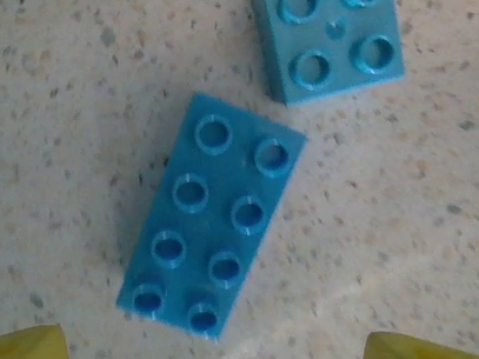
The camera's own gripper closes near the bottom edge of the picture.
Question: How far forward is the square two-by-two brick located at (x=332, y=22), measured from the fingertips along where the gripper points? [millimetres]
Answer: 51 millimetres

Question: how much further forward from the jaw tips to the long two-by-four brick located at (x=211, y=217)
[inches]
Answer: 1.4 inches

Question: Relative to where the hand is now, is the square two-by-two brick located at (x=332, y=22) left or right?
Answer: right

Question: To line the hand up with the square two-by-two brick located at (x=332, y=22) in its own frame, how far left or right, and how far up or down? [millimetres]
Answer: right 28 millimetres, then up 58 millimetres

